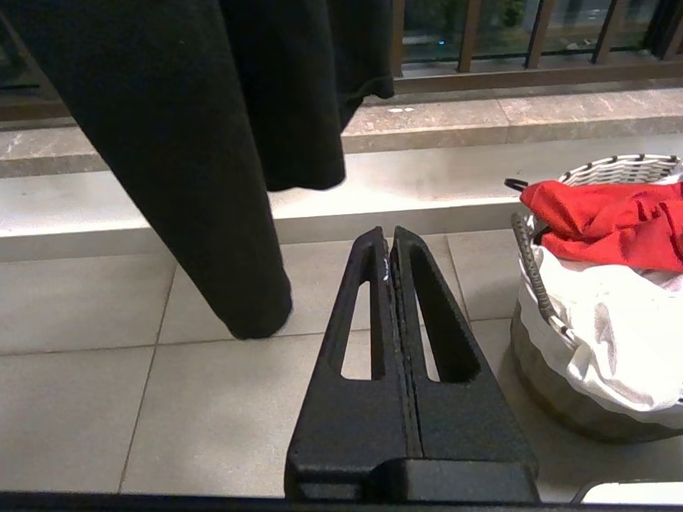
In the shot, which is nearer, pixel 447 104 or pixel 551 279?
pixel 551 279

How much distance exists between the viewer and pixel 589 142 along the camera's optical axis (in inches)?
34.81

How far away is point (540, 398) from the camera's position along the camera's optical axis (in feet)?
2.391

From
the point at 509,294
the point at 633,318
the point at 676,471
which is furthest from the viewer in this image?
the point at 509,294

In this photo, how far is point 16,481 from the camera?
71.2cm

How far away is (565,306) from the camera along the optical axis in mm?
514

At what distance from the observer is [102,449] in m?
0.743

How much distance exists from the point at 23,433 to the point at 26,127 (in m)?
0.537

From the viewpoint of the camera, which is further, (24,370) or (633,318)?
(24,370)

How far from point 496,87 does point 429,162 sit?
18.3cm

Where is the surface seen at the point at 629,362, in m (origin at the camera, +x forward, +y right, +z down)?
(0.437, 0.271, 0.100)

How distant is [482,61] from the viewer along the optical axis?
883 mm

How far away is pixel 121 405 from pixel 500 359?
25.86 inches

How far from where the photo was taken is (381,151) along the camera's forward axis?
86.1 cm

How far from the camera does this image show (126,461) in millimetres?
732

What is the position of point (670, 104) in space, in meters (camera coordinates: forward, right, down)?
(0.864, 0.609, -0.282)

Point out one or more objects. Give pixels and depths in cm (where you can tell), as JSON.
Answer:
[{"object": "red garment", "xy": [638, 220], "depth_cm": 54.0}, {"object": "black T-shirt", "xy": [175, 143]}, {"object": "laundry basket", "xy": [609, 171], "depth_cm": 65.7}]

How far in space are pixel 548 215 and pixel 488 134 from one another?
318 mm
